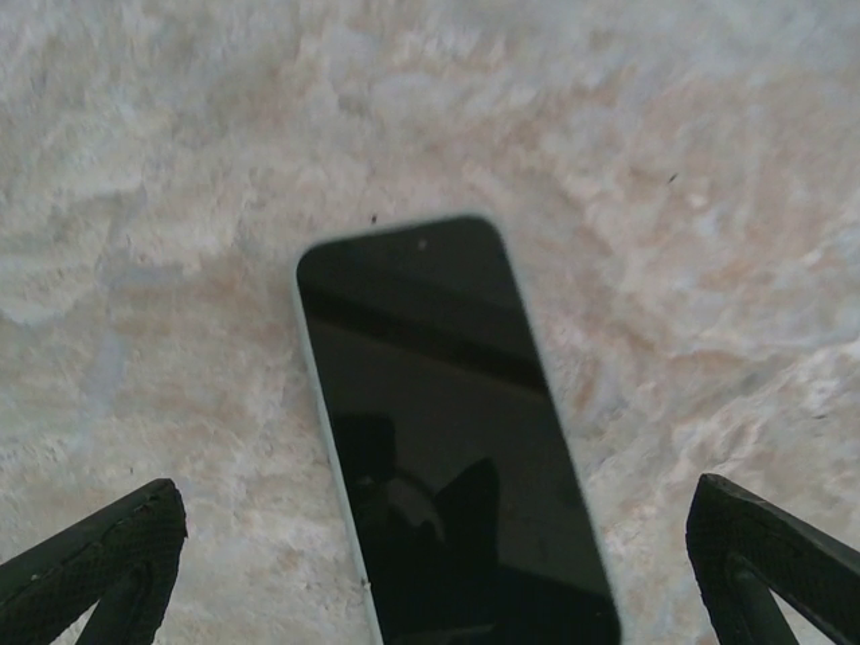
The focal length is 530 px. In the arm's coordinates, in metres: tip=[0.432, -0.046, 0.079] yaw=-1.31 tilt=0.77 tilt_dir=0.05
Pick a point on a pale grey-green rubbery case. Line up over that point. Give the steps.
Pale grey-green rubbery case: pixel (380, 229)
Where the gripper would land: (392, 492)
Error right in the image ≈ -0.005 m
Error up in the image ≈ 0.086 m
Image right, in the arm's axes = (cos(yaw), sin(yaw)) = (cos(-1.31), sin(-1.31)) = (0.258, -0.966)
Image up, in the arm's axes = (-sin(yaw), cos(yaw)) = (0.966, 0.258)
Move = error right * image right + error up * image up = -0.005 * (0.258, -0.966) + 0.086 * (0.966, 0.258) = (0.082, 0.027) m
Goal = tip + move = (0.432, -0.046) + (0.082, 0.027) = (0.514, -0.019) m
Distance to move = sqrt(0.082^2 + 0.027^2) = 0.086 m
Lined up already (within 0.02 m)? 0.086 >= 0.02, so no
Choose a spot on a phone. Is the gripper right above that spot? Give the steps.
Phone: pixel (470, 527)
Where the gripper would land: (392, 492)
Error right in the image ≈ 0.024 m
Error up in the image ≈ -0.011 m
Image right, in the arm's axes = (cos(yaw), sin(yaw)) = (cos(-1.31), sin(-1.31)) = (0.258, -0.966)
Image up, in the arm's axes = (-sin(yaw), cos(yaw)) = (0.966, 0.258)
Move = error right * image right + error up * image up = 0.024 * (0.258, -0.966) + (-0.011) * (0.966, 0.258) = (-0.004, -0.026) m
Goal = tip + move = (0.432, -0.046) + (-0.004, -0.026) = (0.428, -0.072) m
Distance to move = sqrt((-0.004)^2 + (-0.026)^2) = 0.026 m
Lined up (within 0.02 m)? 0.026 >= 0.02, so no
